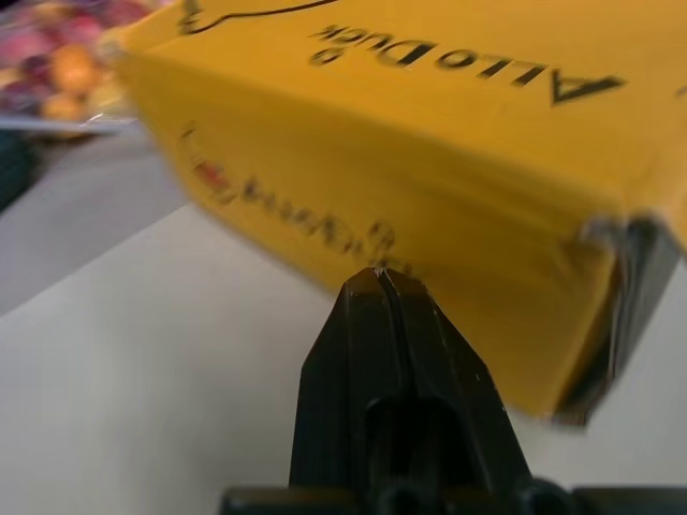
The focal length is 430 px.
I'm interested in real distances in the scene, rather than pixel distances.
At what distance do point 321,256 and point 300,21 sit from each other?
0.236 feet

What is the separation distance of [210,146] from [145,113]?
41 millimetres

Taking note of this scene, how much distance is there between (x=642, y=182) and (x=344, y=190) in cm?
6.0

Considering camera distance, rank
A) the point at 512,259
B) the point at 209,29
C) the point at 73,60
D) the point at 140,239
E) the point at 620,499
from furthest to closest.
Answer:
the point at 73,60
the point at 140,239
the point at 209,29
the point at 512,259
the point at 620,499

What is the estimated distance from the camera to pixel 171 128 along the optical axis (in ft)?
0.504

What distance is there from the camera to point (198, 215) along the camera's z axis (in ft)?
0.636

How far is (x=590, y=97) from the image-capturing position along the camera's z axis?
7.9 cm

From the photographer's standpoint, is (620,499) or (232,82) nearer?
(620,499)

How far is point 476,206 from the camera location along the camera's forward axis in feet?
0.246

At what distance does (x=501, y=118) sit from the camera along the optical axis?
7.8 centimetres

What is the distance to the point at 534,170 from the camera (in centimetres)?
6.7

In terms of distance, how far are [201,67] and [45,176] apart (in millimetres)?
191

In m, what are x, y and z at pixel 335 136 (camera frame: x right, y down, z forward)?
(-0.002, -0.027, 0.094)

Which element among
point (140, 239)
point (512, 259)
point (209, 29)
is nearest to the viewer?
point (512, 259)

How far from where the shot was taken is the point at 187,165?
0.164 meters

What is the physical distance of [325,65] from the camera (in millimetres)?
104

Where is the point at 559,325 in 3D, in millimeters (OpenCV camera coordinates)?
(40, 12, 78)

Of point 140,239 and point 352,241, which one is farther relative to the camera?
point 140,239

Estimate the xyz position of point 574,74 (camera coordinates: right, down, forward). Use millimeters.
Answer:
(47, -38, 85)

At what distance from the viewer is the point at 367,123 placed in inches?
3.36

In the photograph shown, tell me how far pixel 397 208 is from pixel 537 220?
3.0 cm
